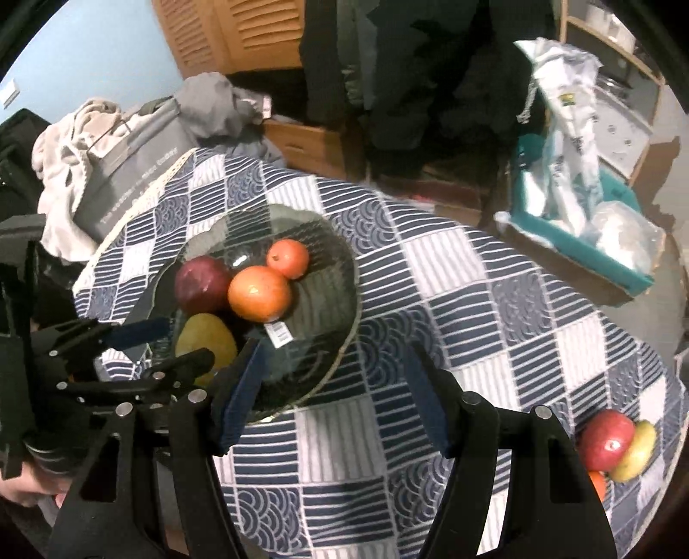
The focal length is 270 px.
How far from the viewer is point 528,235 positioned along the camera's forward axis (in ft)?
1.08

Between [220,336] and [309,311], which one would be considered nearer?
[220,336]

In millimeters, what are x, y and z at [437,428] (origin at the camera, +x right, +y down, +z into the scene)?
(31, 45, 67)

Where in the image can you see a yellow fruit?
[638,445]

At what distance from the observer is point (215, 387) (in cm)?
7.7

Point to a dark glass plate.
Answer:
(336, 279)

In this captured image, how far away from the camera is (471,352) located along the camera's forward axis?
0.693ft

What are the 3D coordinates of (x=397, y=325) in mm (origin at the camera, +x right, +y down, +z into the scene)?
(60, 44, 239)

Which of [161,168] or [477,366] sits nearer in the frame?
[477,366]

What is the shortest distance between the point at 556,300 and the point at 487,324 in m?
0.10

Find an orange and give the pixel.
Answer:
(598, 483)

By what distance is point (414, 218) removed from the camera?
287 mm

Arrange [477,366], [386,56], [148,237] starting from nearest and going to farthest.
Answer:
1. [477,366]
2. [386,56]
3. [148,237]

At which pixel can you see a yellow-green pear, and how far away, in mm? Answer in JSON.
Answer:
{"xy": [207, 339], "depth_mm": 224}

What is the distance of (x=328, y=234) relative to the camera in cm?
27.7

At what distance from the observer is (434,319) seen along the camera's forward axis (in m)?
0.23

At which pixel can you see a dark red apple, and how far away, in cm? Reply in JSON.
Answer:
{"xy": [201, 284], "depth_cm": 25.2}

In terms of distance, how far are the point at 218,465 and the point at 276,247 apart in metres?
0.23

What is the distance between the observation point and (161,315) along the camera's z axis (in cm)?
27.5

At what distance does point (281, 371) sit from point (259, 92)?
2.996 ft

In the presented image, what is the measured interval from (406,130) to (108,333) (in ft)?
1.68

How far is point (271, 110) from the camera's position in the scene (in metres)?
0.78
